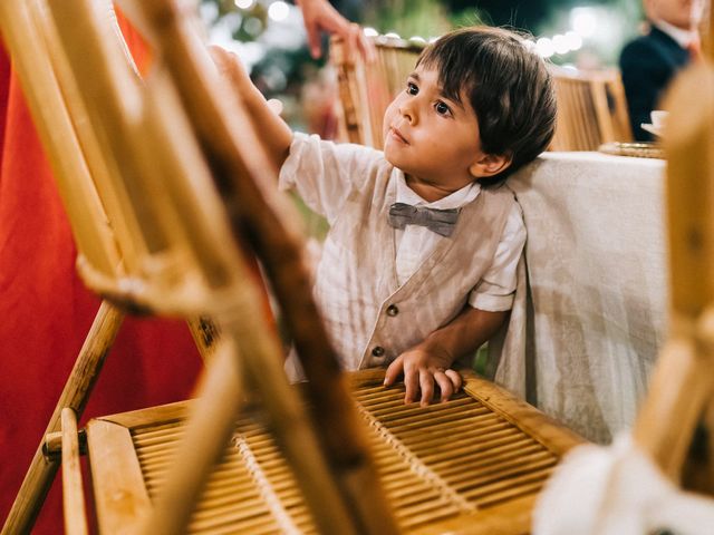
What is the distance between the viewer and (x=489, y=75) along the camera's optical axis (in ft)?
2.88

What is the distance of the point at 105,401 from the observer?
98 cm

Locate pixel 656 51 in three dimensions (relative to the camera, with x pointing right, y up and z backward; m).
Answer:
(0.85, 0.61, -1.69)

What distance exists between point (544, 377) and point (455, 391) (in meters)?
0.20

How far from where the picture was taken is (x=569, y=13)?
3.27m

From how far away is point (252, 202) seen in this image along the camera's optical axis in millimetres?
230

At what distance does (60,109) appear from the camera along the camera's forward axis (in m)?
0.39

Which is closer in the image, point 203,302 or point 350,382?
point 203,302

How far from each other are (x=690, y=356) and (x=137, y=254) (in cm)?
27

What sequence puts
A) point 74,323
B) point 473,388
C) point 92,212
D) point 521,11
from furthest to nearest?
point 521,11 > point 74,323 > point 473,388 > point 92,212

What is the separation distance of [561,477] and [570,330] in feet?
2.14

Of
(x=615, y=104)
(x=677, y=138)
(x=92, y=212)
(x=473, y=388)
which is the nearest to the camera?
(x=677, y=138)

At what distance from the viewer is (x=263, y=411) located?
9.9 inches

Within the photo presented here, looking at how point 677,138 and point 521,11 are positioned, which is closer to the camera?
point 677,138

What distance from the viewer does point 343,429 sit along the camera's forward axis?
25cm

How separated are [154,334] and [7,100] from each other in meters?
0.43

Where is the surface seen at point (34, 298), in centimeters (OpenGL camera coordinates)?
(-50, -5, -92)

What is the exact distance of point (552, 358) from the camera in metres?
0.87

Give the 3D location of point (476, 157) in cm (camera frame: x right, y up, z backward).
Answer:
(19, 17, -92)

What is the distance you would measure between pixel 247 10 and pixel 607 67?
2.17 meters

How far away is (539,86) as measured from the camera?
0.93 metres

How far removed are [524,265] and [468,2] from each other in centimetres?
239

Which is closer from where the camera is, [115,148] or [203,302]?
[203,302]
